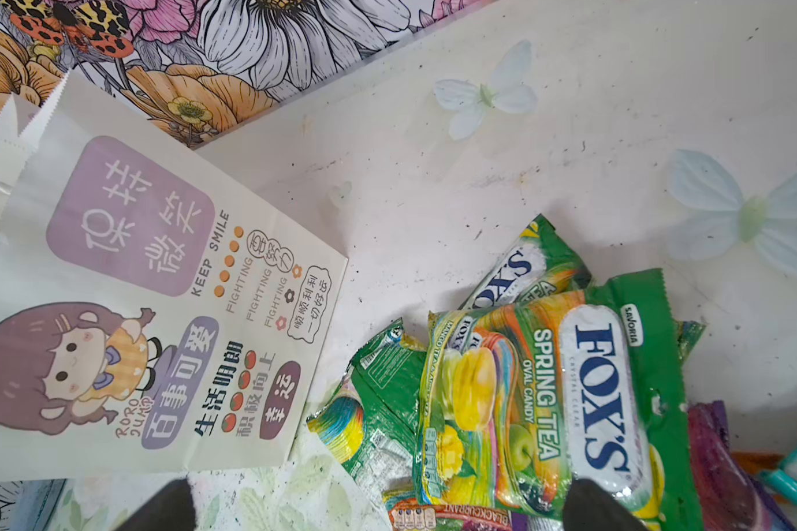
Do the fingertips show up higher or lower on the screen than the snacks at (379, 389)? lower
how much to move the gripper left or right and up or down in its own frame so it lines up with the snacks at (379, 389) left 0.3 cm, then down 13.7 cm
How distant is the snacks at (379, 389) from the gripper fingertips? approximately 23.3 cm
